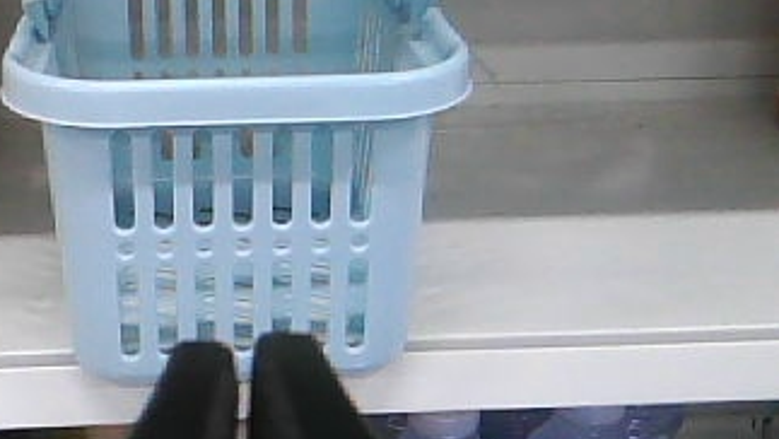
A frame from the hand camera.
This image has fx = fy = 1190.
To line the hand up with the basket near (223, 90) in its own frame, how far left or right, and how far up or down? Left 0.2 centimetres and down 8.7 centimetres
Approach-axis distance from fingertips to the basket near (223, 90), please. About 33.5 centimetres
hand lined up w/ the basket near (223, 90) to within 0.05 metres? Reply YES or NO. NO
